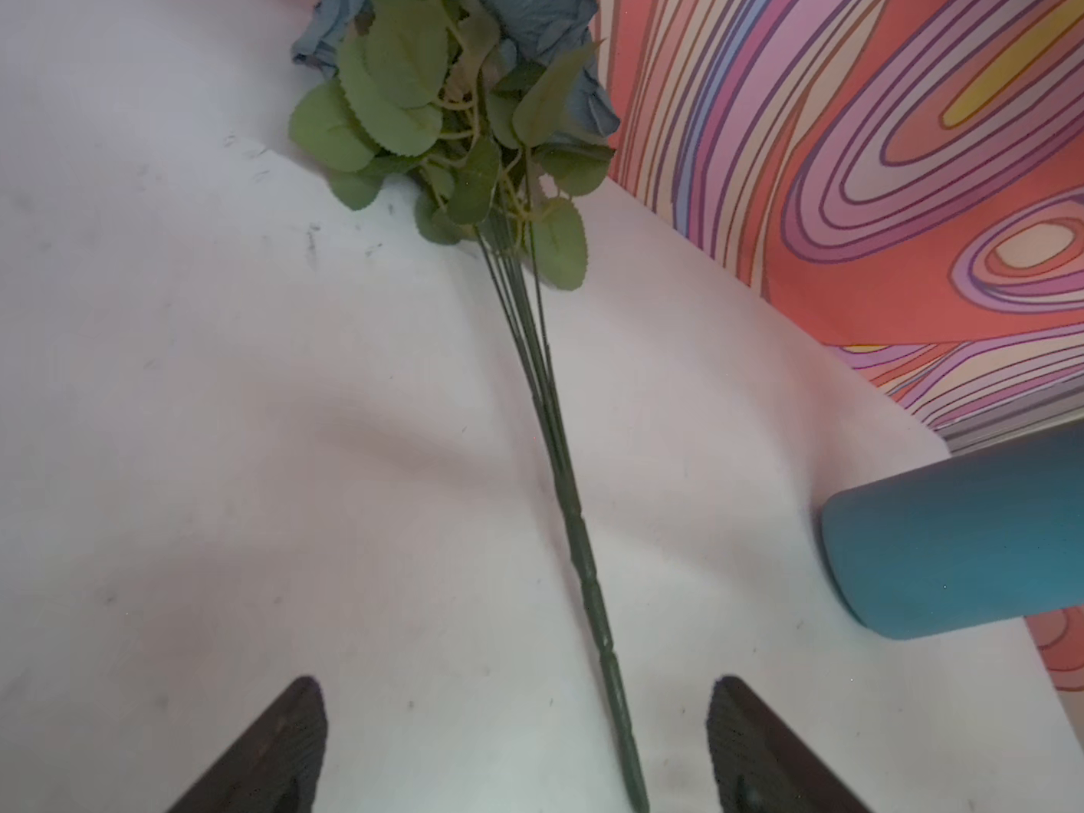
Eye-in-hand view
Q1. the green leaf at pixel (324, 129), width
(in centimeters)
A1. Roughly 2.2 centimetres.

